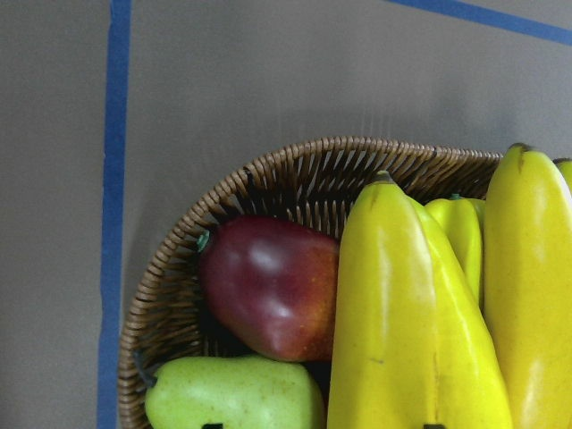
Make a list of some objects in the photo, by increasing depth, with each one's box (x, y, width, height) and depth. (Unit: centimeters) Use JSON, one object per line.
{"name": "yellow banana", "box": [327, 172, 111, 257], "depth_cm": 16.6}
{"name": "yellow banana", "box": [413, 201, 99, 228], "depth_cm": 17.1}
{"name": "dark red mango", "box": [199, 215, 140, 147], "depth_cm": 18.0}
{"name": "green pear", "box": [145, 354, 180, 75], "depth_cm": 18.6}
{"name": "yellow banana", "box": [484, 144, 88, 285], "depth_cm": 19.4}
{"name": "yellow banana", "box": [554, 158, 18, 31], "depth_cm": 20.1}
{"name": "yellow banana", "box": [425, 194, 59, 114], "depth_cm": 22.1}
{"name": "brown wicker basket", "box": [118, 137, 383, 292], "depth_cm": 22.9}

